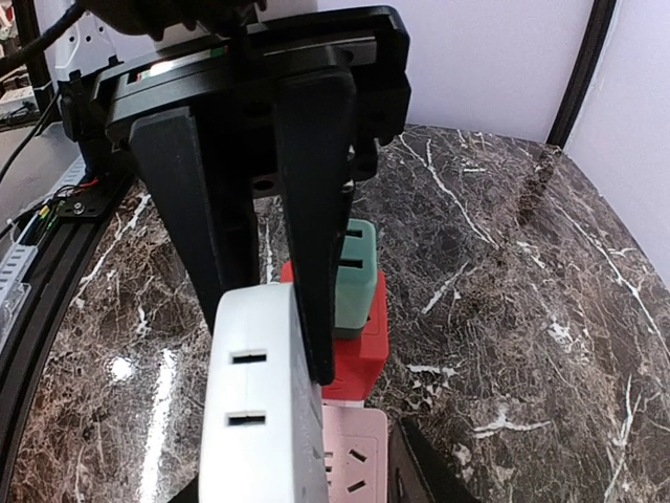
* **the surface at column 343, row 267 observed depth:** 147 mm
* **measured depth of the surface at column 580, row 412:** 227 mm
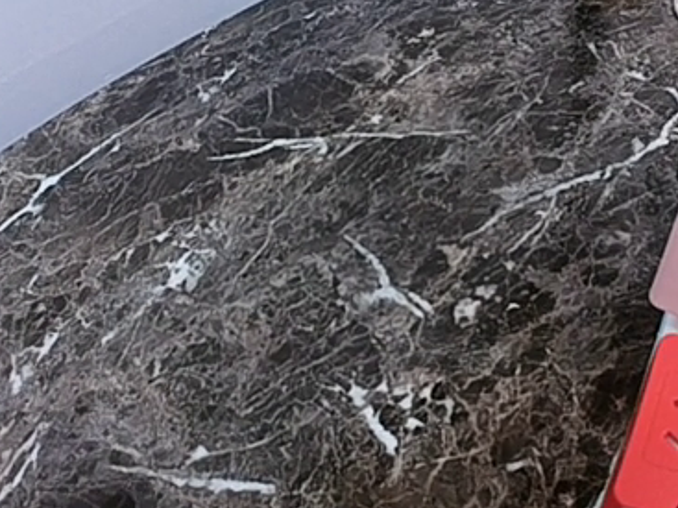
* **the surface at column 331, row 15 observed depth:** 508 mm
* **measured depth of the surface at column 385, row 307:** 313 mm
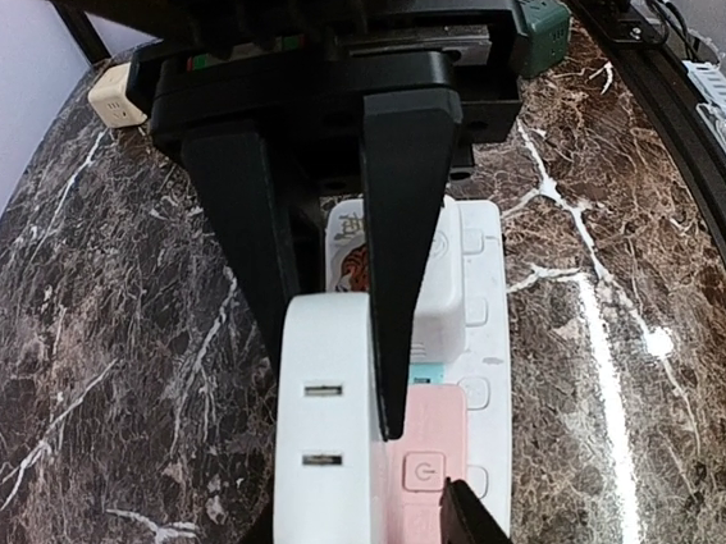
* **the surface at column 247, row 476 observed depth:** 221 mm
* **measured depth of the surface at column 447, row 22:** 87 mm
